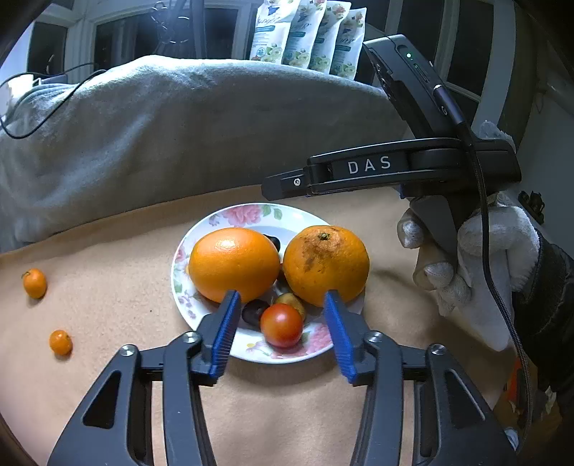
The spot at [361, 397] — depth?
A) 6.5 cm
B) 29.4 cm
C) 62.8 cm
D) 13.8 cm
D
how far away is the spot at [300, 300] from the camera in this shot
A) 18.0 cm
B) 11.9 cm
A
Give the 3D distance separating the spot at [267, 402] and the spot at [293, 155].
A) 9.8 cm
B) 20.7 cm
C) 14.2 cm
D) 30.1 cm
D
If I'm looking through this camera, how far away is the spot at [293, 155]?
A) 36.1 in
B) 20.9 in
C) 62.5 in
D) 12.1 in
D
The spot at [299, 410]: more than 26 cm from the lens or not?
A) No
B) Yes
A
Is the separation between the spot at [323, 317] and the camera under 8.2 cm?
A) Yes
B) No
B
